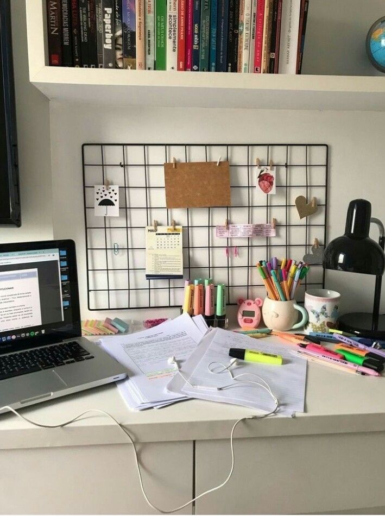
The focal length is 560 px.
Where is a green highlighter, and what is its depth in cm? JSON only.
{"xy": [361, 360], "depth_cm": 107.1}
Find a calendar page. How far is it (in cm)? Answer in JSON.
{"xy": [164, 252], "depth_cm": 130.0}
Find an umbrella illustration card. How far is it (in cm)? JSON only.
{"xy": [106, 200], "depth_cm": 127.6}
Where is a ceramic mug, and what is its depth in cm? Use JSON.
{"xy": [321, 308], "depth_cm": 122.1}
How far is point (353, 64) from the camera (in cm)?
128.5
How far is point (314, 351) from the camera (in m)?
1.108
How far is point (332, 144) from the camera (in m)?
1.318
